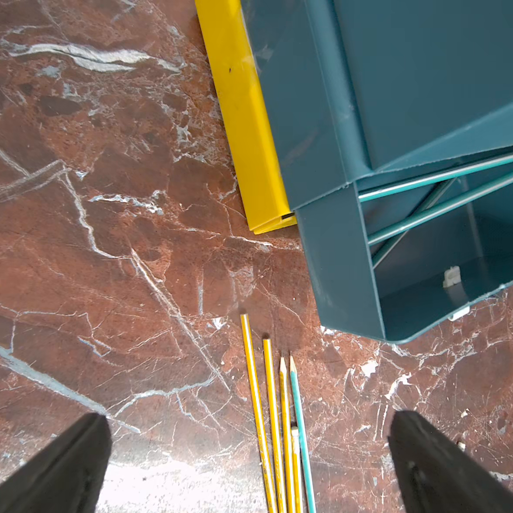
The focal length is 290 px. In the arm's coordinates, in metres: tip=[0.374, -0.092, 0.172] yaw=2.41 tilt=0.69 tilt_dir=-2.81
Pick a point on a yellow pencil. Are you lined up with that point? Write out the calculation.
Yellow pencil: pixel (243, 317)
Going straight down, the gripper lands at: (176, 348)
Error right in the picture ≈ 0.059 m
Error up in the picture ≈ 0.023 m
Picture right, in the arm's axes = (cos(yaw), sin(yaw)) = (cos(2.41), sin(2.41)) = (-0.744, 0.668)
Picture up, in the arm's axes = (-sin(yaw), cos(yaw)) = (-0.668, -0.744)
Move = error right × picture right + error up × picture up = 0.059 × (-0.744, 0.668) + 0.023 × (-0.668, -0.744) = (-0.059, 0.022) m
Target = tip + move = (0.374, -0.092) + (-0.059, 0.022) = (0.315, -0.070) m
Length of the move = √((-0.059)² + 0.022²) = 0.063 m
Lined up (within 0.02 m)? 0.063 ≥ 0.02, so no
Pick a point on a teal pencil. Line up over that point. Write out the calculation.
Teal pencil: pixel (292, 370)
Going straight down, the gripper lands at: (176, 348)
Error right in the picture ≈ 0.108 m
Error up in the picture ≈ -0.024 m
Picture right, in the arm's axes = (cos(yaw), sin(yaw)) = (cos(2.41), sin(2.41)) = (-0.744, 0.668)
Picture up, in the arm's axes = (-sin(yaw), cos(yaw)) = (-0.668, -0.744)
Move = error right × picture right + error up × picture up = 0.108 × (-0.744, 0.668) + (-0.024) × (-0.668, -0.744) = (-0.064, 0.090) m
Target = tip + move = (0.374, -0.092) + (-0.064, 0.090) = (0.310, -0.002) m
Length of the move = √((-0.064)² + 0.090²) = 0.110 m
Lined up before moving (within 0.02 m)? 0.110 ≥ 0.02, so no
